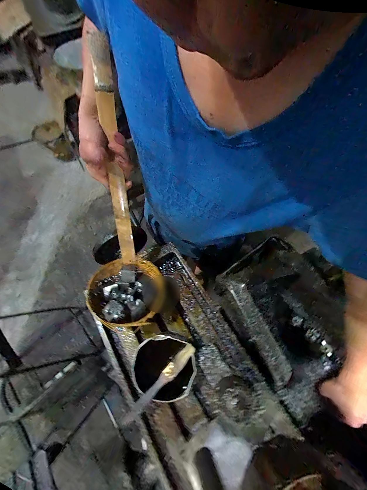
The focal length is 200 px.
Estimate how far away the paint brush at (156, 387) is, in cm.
32.7
